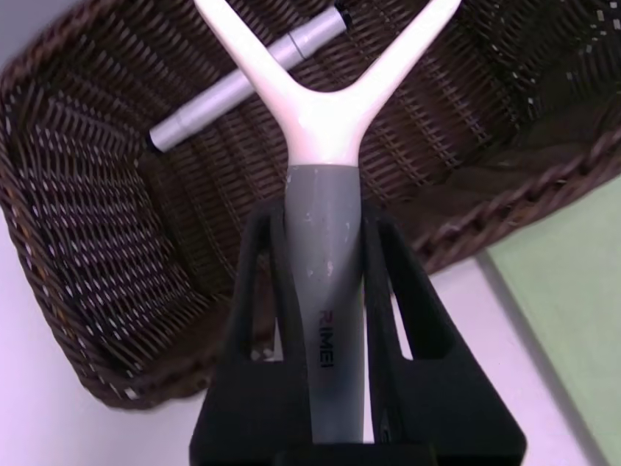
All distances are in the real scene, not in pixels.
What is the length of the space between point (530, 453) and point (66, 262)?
0.27 m

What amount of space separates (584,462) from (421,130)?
19.9cm

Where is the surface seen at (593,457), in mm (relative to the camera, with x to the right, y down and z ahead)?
(149, 118, 256)

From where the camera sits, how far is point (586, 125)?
199 millimetres

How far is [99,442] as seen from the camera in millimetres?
333

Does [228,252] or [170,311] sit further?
[228,252]

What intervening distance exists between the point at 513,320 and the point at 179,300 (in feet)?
0.64

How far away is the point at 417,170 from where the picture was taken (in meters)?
0.28

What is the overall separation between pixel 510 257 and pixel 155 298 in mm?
207

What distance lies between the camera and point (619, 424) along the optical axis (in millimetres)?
254

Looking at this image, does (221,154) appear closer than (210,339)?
No

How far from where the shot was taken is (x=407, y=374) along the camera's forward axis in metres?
0.08

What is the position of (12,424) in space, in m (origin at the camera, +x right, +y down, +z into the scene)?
(-0.231, 0.148, 0.353)

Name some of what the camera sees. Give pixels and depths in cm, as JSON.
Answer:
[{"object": "grey handle", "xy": [324, 207], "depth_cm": 11.4}]

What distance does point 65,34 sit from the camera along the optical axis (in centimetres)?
22.8

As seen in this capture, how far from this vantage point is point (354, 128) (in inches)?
4.62

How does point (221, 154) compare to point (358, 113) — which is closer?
point (358, 113)

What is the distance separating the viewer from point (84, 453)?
0.34 m
